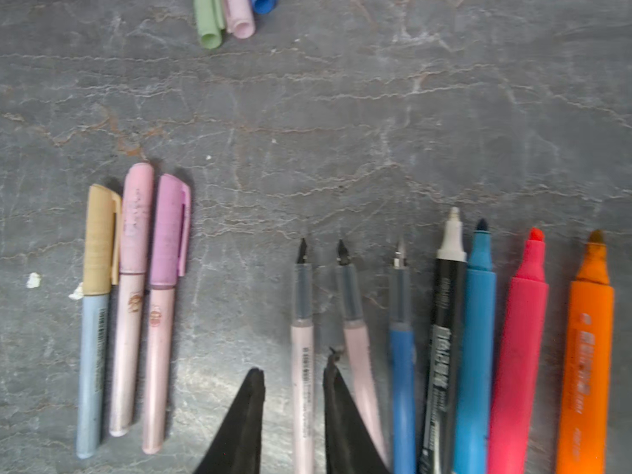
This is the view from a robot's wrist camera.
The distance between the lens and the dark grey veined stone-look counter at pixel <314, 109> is 170 mm.
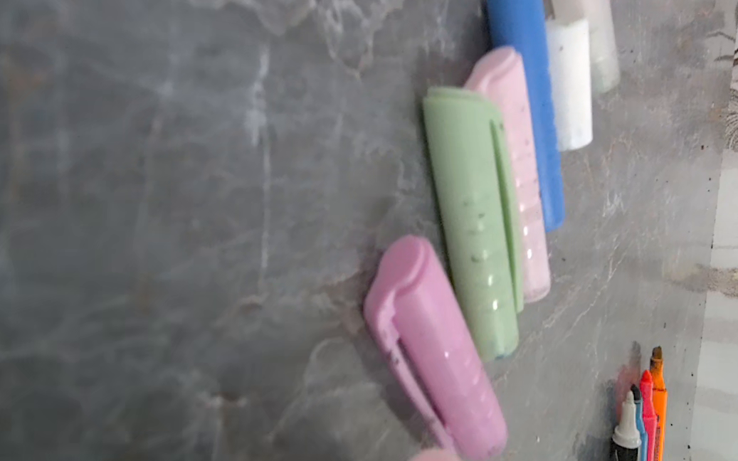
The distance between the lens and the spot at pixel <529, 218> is 111 mm.
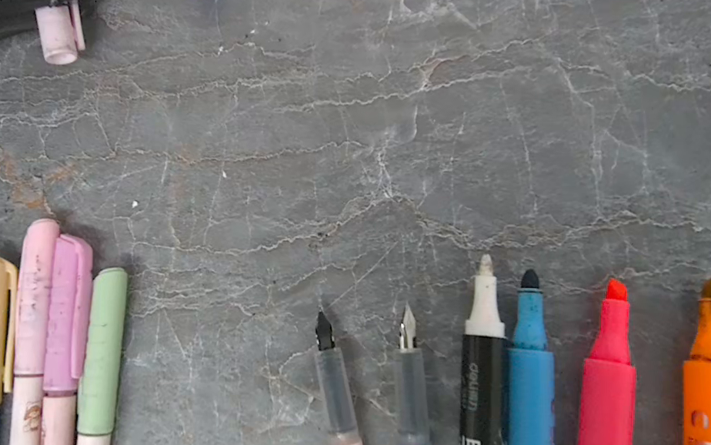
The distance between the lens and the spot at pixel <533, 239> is 203 mm.
